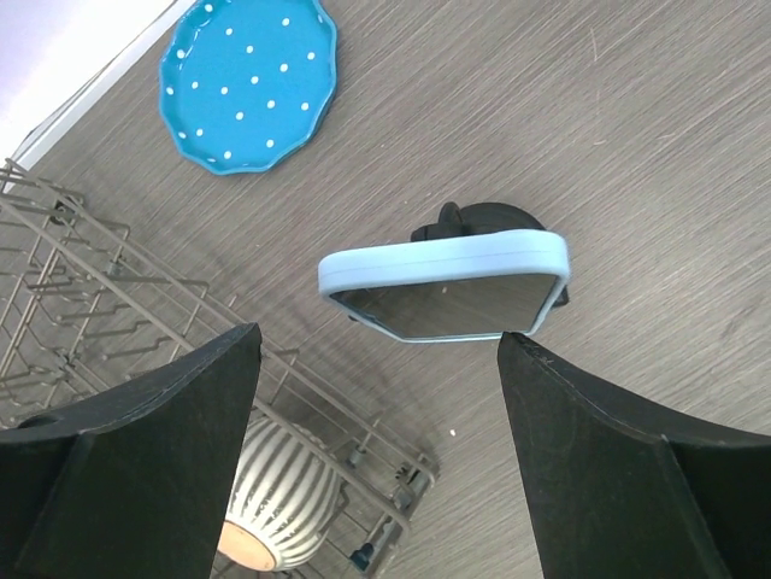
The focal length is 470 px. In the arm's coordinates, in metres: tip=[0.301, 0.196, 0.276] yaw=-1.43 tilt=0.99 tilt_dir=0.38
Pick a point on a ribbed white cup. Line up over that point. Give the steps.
Ribbed white cup: at (271, 489)
Where the gripper would land: (488, 332)
Offset right in the picture: about -0.118 m
Offset up in the picture: about -0.100 m
Picture right, in the arm's axes = (cos(yaw), sin(yaw)) = (cos(-1.43), sin(-1.43)) = (0.140, -0.990)
Picture up, in the arm's axes = (-sin(yaw), cos(yaw)) = (0.990, 0.140)
Move = offset right * picture right + offset up * picture up = -0.118 * (0.140, -0.990) + (-0.100) * (0.990, 0.140) = (-0.116, 0.103) m
New position = tip + move = (0.301, 0.196) + (-0.116, 0.103) = (0.185, 0.299) m
Length of the move = sqrt((-0.116)^2 + 0.103^2) = 0.155 m
Lined up to begin with (within 0.02 m)? 0.155 >= 0.02, so no
